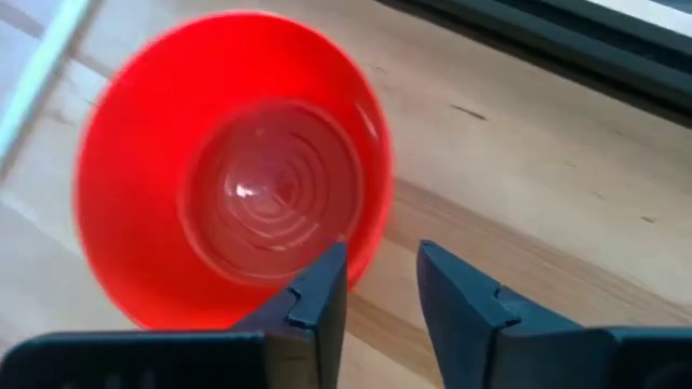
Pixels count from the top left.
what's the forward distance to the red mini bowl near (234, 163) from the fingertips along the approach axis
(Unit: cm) Estimated 7 cm.
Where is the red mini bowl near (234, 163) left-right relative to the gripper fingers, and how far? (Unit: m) 0.07 m left, approximately.
